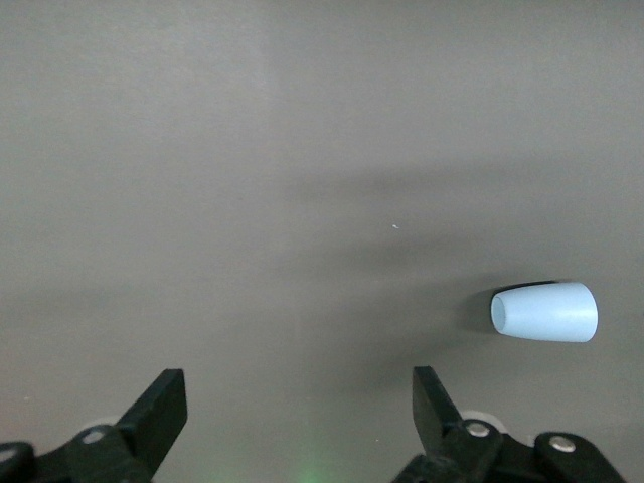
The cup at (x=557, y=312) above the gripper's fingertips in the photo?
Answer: Yes.
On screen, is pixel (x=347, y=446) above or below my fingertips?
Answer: In the 2D image, pixel (x=347, y=446) is below the fingertips.
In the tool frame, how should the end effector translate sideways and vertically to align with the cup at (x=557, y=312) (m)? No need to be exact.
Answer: You'd move 0.30 metres to the right and 0.05 metres down.
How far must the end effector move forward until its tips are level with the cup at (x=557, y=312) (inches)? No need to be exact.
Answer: 12 inches from the fingertips.
